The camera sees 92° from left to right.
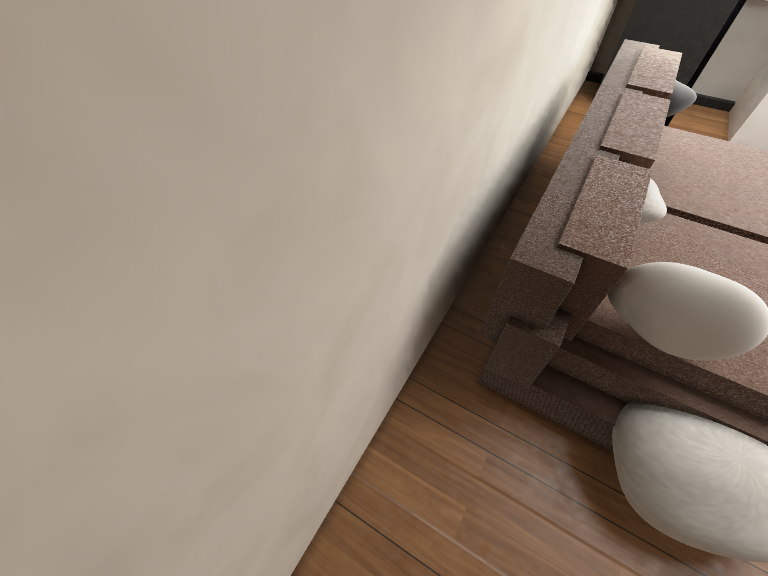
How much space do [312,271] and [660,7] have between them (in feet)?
13.251

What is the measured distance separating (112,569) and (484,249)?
2328 mm

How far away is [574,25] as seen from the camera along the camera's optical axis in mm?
1936

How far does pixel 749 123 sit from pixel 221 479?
4.504 metres

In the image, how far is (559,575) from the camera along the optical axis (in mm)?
1419

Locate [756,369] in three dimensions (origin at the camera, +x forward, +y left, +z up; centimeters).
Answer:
(139.2, -139.7, -30.6)

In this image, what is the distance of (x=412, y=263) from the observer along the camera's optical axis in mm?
1120

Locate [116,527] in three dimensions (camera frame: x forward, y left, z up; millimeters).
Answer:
(458, 330, -296)

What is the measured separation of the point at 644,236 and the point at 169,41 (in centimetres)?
211.9

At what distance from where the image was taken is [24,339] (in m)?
0.283

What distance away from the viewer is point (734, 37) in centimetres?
336.7

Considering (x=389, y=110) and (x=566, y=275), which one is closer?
(x=389, y=110)

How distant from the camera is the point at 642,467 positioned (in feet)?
4.575

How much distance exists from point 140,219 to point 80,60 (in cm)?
12.1

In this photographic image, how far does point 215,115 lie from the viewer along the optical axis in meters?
0.346

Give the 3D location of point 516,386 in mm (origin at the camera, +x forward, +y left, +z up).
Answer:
(1739, -621, -462)

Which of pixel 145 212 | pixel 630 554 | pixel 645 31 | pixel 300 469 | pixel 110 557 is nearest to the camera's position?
pixel 145 212

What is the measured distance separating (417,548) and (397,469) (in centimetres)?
29.6

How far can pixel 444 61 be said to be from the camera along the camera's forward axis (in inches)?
28.84

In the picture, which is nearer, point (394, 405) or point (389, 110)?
point (389, 110)

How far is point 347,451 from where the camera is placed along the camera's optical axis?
4.574 feet

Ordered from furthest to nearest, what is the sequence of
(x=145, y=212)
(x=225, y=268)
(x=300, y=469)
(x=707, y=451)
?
(x=707, y=451)
(x=300, y=469)
(x=225, y=268)
(x=145, y=212)

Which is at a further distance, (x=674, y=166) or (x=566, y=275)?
(x=674, y=166)
